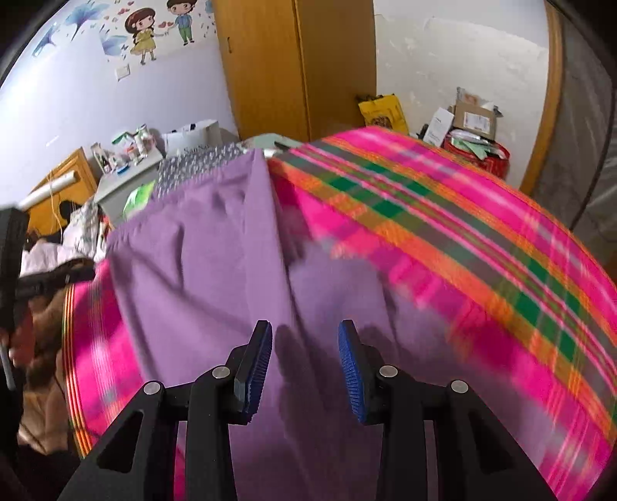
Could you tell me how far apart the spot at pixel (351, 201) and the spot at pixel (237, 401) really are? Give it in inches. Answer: 10.5 inches or so.
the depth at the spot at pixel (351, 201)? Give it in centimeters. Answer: The camera is 28.8 centimeters from the spot at pixel (351, 201).
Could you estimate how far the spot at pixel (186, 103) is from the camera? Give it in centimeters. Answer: Around 115.5 centimeters.
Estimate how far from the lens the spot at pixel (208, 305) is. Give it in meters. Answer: About 0.204 meters.
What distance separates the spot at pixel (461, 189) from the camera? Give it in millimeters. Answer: The spot at pixel (461, 189) sits about 300 millimeters away.
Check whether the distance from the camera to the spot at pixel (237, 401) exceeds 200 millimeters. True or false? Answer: false
